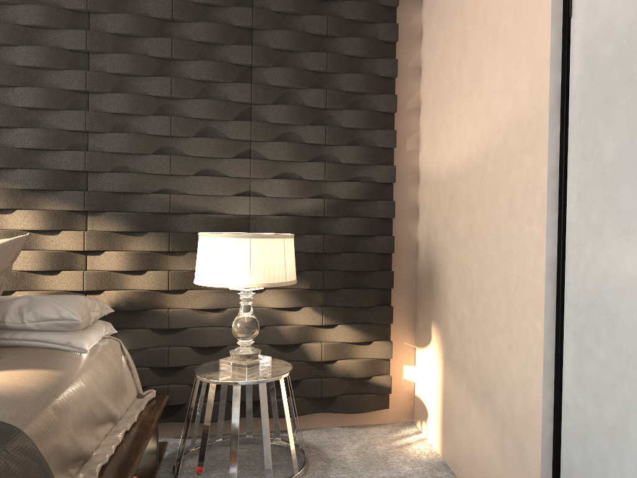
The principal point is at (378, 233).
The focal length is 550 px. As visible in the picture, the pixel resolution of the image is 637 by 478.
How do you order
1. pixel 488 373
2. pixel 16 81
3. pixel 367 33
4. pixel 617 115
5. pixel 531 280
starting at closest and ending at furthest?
pixel 617 115 < pixel 531 280 < pixel 488 373 < pixel 16 81 < pixel 367 33

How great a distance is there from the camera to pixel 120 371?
249cm

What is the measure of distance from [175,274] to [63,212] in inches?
24.0

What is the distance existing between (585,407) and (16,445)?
62.4 inches

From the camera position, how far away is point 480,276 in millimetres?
2294

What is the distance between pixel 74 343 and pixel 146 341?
0.52 metres

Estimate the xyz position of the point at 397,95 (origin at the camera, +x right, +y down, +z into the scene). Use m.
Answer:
(0.11, -0.78, 3.08)

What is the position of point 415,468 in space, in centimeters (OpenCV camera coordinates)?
(17, 112, 260)

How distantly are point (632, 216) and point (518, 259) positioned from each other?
558 mm

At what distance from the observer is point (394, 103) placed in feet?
10.1

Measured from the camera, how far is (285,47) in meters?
2.93

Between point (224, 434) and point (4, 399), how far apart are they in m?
1.45

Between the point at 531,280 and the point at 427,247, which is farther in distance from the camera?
the point at 427,247

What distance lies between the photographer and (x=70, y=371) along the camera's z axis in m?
2.08

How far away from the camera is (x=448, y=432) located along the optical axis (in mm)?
2649

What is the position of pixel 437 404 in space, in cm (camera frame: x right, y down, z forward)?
(30, 88, 281)

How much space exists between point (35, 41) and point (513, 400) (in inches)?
109

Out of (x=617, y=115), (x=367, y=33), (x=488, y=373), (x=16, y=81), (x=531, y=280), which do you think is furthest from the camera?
(x=367, y=33)

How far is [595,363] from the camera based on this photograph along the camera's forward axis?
1.59m

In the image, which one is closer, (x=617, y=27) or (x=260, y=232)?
(x=617, y=27)

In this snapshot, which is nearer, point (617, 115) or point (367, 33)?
point (617, 115)

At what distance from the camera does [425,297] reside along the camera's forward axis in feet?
9.99

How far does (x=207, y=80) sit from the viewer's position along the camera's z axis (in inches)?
113
